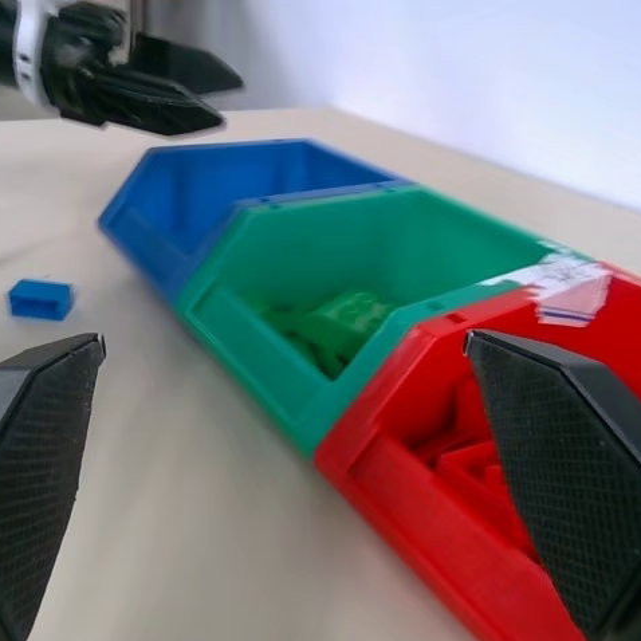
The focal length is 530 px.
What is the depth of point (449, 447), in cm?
20.1
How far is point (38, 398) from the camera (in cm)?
7.2
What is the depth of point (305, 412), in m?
0.21
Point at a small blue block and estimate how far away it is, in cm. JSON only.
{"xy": [44, 301], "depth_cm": 30.1}
